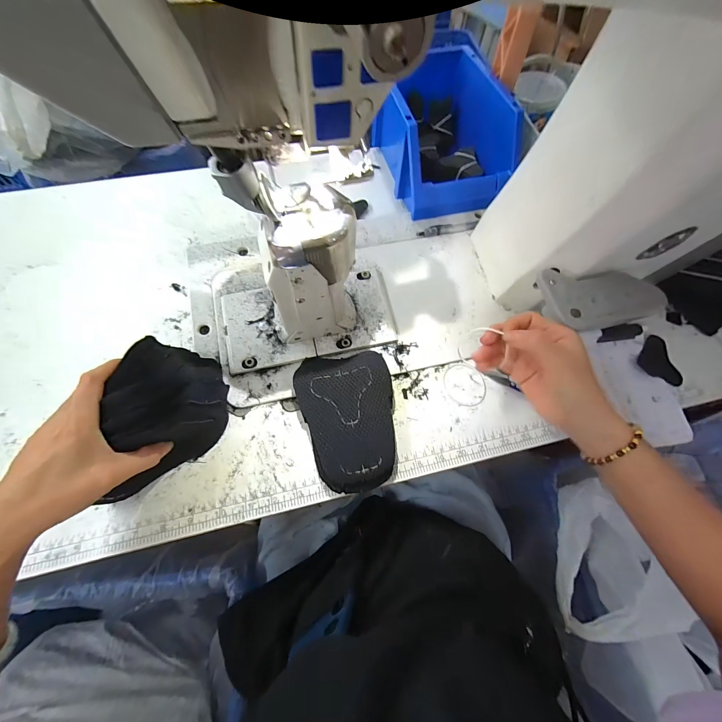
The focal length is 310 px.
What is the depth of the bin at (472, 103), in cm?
46.6
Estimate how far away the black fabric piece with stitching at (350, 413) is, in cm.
33.5
